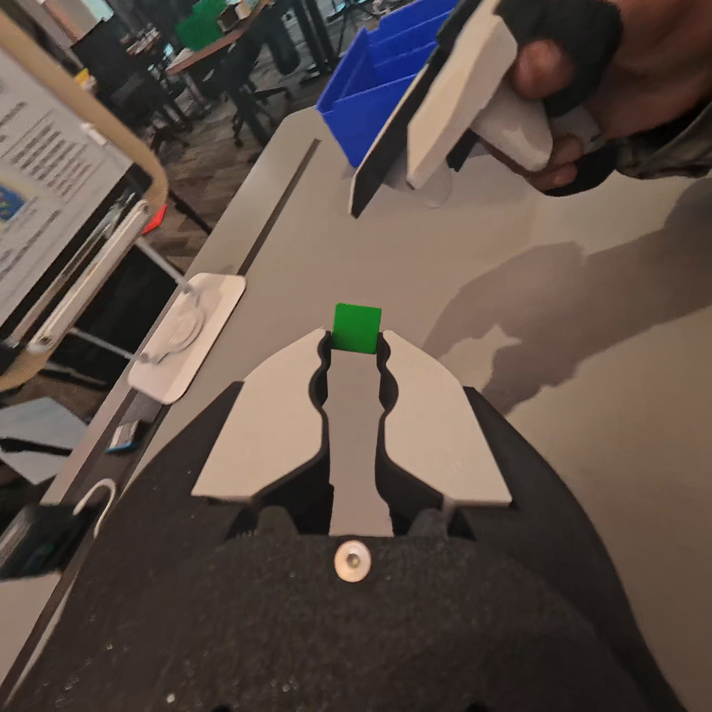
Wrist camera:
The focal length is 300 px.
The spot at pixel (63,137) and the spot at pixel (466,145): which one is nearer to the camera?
the spot at pixel (466,145)
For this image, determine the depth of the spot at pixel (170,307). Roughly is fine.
22 in
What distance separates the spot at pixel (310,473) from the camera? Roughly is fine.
3 in
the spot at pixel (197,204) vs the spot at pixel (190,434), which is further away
the spot at pixel (197,204)
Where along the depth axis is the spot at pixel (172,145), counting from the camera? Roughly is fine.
146 in
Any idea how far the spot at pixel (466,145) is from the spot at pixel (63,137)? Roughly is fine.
17 in
